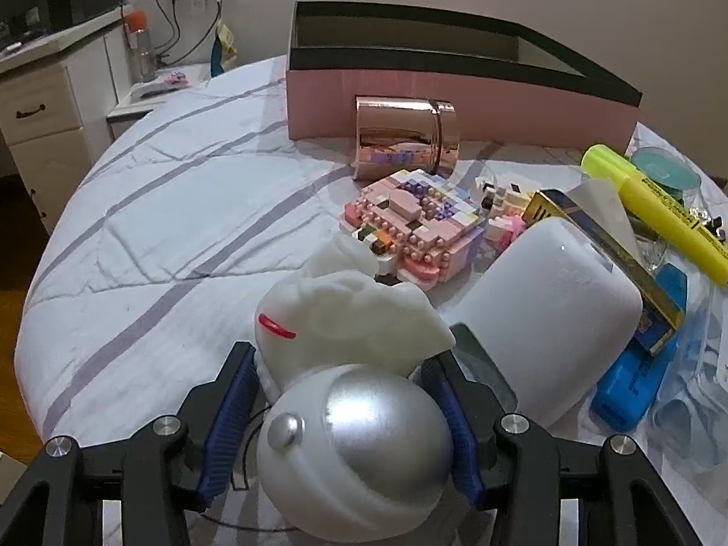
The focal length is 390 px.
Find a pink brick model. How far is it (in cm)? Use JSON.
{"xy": [421, 225], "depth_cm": 14.1}
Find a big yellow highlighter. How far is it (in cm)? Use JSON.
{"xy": [644, 197], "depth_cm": 13.8}
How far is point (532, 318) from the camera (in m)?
0.095
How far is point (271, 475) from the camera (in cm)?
7.0
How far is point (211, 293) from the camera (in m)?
0.136
